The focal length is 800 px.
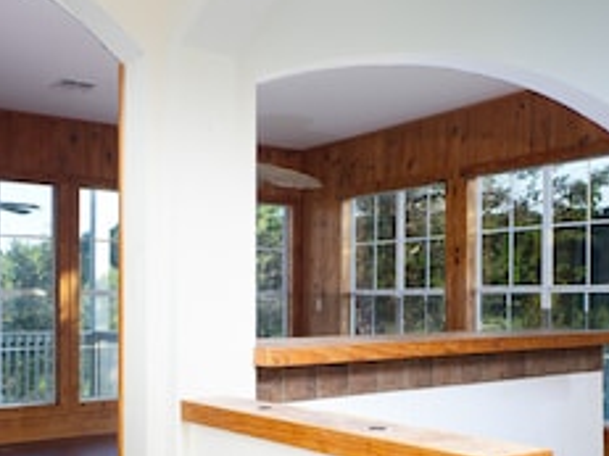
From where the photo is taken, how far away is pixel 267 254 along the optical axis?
8226 mm

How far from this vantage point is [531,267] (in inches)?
237

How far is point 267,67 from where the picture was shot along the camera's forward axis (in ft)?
8.93

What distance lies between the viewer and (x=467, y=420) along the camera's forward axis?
10.9ft

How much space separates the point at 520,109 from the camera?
6.09 metres

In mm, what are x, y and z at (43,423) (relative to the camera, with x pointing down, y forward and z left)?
(1589, 6331, 2119)

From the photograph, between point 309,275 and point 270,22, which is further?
point 309,275

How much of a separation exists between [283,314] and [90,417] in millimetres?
2396

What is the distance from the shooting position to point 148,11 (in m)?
2.47

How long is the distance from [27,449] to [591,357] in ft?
13.7

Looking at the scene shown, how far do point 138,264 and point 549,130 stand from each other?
4.14 metres

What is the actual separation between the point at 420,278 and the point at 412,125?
1.34m

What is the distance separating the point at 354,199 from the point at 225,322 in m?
5.42

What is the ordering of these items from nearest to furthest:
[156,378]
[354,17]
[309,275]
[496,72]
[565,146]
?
[156,378] → [354,17] → [496,72] → [565,146] → [309,275]

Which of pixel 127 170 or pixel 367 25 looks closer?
pixel 127 170

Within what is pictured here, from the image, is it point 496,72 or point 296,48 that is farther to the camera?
point 496,72

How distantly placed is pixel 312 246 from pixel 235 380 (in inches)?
225

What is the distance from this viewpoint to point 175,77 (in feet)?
8.02

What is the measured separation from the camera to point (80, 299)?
6.65 meters

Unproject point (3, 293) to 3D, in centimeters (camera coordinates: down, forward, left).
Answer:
(54, 631, 240)

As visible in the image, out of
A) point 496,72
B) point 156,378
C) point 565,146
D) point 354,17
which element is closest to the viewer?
point 156,378

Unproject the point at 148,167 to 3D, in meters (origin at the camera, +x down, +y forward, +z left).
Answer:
(-0.18, 2.44, 0.47)

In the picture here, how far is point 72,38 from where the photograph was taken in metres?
4.69
